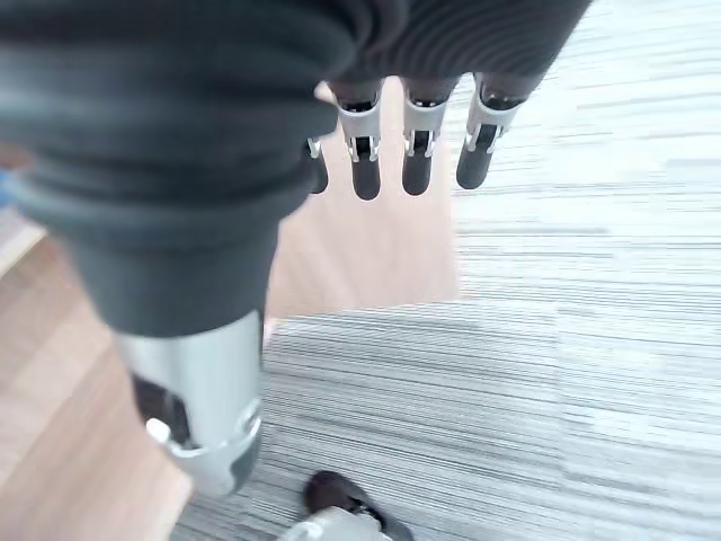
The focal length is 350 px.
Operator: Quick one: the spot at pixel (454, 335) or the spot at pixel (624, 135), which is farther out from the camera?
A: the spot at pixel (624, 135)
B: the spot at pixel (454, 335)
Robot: A
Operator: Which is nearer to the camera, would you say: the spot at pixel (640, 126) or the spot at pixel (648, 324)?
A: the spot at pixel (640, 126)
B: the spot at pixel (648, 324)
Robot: B
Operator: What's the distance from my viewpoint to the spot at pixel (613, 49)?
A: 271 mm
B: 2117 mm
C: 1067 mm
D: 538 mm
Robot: C
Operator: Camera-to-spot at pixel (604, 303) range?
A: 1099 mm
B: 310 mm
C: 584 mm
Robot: C
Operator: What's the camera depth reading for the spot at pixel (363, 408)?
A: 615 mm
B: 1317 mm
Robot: A
